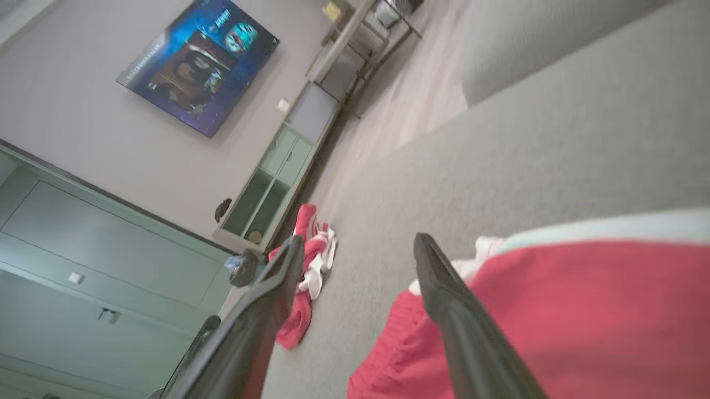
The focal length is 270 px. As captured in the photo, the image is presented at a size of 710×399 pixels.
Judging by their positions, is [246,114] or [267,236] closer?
[267,236]

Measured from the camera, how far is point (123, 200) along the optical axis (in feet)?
6.219

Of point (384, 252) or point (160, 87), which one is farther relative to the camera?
point (160, 87)

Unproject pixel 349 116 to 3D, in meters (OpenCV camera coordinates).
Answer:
(-0.059, -1.011, 2.613)

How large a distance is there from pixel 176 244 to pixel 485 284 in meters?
2.922

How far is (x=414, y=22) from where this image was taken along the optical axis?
2.376 metres

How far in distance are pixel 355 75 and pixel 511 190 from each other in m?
2.834

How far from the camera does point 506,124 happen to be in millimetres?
245

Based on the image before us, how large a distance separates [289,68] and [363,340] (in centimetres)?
300.8

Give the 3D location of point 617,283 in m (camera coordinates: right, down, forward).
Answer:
(0.083, 0.019, 0.083)

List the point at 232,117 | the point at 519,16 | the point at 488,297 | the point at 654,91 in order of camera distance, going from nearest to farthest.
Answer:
1. the point at 488,297
2. the point at 654,91
3. the point at 519,16
4. the point at 232,117

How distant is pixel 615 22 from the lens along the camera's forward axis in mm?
296

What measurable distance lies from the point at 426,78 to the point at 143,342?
303.2 cm

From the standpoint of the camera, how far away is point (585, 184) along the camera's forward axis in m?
0.155

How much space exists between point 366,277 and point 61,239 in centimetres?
293.1

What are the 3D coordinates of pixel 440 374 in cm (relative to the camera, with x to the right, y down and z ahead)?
(4.0, 7.1, 12.6)

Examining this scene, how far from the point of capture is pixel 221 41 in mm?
2302

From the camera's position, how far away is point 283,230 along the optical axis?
2.387m

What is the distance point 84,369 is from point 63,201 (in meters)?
1.380

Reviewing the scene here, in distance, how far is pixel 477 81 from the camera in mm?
447

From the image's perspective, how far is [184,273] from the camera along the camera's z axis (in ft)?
8.254

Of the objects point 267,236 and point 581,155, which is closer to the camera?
point 581,155

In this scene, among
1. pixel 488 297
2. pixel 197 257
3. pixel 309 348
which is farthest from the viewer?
pixel 197 257
